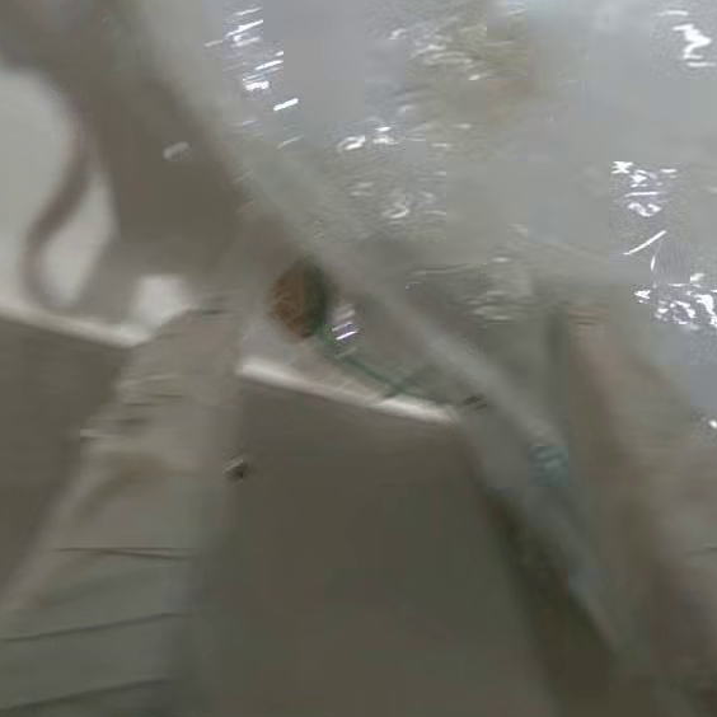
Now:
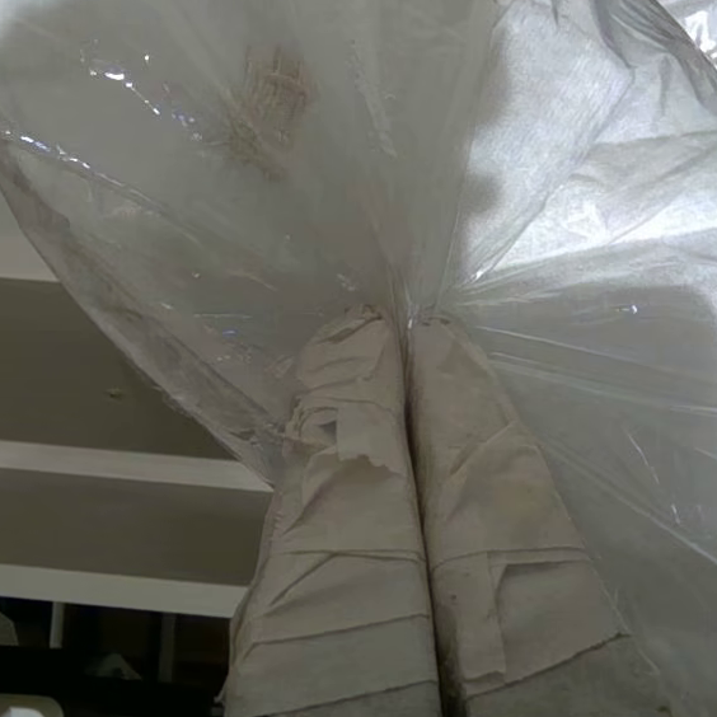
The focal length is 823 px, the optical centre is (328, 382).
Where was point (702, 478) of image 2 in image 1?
out of view
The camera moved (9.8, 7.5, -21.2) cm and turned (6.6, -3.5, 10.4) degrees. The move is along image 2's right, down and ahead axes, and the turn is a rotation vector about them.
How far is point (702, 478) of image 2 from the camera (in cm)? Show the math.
Match in image 1: out of view, so can't triangulate
Depth ≈ 13.6 cm
